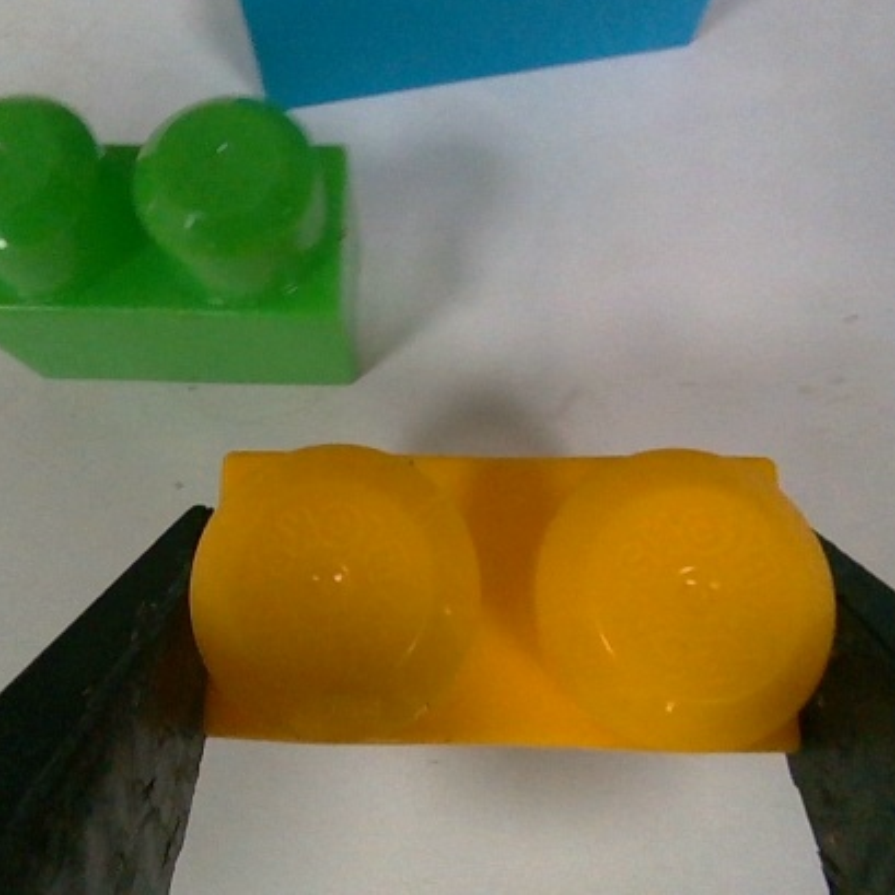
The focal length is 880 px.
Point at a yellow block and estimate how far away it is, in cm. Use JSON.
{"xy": [637, 600], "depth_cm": 7.6}
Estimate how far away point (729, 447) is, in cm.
16.6
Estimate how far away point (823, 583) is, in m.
0.079
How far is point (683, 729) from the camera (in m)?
0.076
